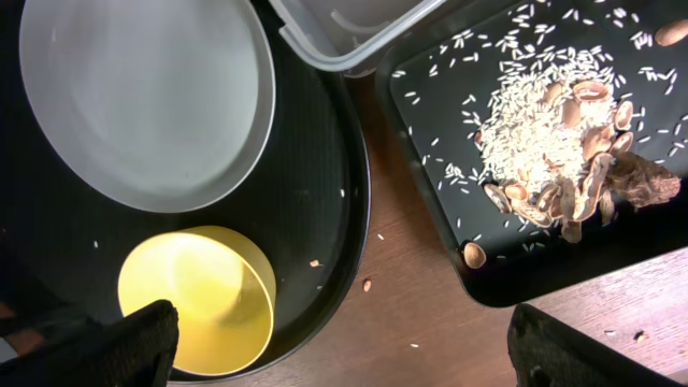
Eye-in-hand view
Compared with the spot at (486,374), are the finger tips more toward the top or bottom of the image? Top
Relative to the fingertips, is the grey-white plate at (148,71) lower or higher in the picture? Higher
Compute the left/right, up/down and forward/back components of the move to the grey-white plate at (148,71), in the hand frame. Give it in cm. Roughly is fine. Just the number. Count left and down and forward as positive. (15, -5, 20)
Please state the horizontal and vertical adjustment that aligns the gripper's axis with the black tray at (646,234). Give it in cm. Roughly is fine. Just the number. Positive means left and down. (-21, 5)
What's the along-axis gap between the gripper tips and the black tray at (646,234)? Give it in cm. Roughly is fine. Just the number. 13
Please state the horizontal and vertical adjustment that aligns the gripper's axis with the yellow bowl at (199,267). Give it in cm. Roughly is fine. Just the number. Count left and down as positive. (12, 11)
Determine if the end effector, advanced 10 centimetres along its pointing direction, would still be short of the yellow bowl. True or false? True
